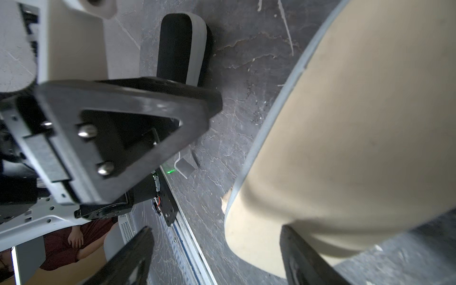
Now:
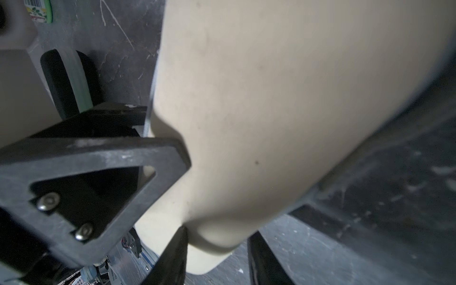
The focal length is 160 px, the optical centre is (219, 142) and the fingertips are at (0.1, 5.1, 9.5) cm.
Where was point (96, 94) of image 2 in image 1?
[203, 71]
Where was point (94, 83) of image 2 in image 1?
[205, 60]
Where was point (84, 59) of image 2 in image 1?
[208, 33]
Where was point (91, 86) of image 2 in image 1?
[203, 63]
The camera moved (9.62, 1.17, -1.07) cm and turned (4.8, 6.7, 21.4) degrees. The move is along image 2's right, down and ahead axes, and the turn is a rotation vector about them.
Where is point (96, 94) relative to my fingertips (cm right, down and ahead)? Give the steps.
Match in image 1: (203, 71)
Lens distortion: small
Corrected for the turn = (203, 71) rotated by (-4.8, -6.7, -21.4) degrees = (163, 99)
Disparity in x = 163 - 96 = 67 px
Pixels from centre = 163 - 219 = -56 px
Depth = (focal length * move right - pixels from centre * move ahead) / disparity = (160 * 9.62 - (-56) * (-1.07)) / 67 = (1539.2 - 59.92) / 67 = 1479.28 / 67 = 22.1 cm
Right of the camera ~ -17.0 cm
Down from the camera ~ -6.3 cm
From the fingertips = (right, down, depth) - fingertips = (-17.0, -6.3, 22.1) - (0.1, 5.1, 9.5) = (-17.1, -11.4, 12.6) cm
Would the fingertips close on that exact spot? no
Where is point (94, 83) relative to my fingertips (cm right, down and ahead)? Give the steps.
Match in image 1: (205, 60)
Lens distortion: small
Corrected for the turn = (205, 60) rotated by (-4.8, -6.7, -21.4) degrees = (161, 88)
Disparity in x = 161 - 94 = 67 px
Pixels from centre = 161 - 219 = -58 px
Depth = (focal length * move right - pixels from centre * move ahead) / disparity = (160 * 9.62 - (-58) * (-1.07)) / 67 = (1539.2 - 62.06) / 67 = 1477.14 / 67 = 22.0 cm
Right of the camera ~ -17.2 cm
Down from the camera ~ -7.7 cm
From the fingertips = (right, down, depth) - fingertips = (-17.2, -7.7, 22.0) - (0.1, 5.1, 9.5) = (-17.3, -12.8, 12.5) cm
Would the fingertips close on that exact spot? no
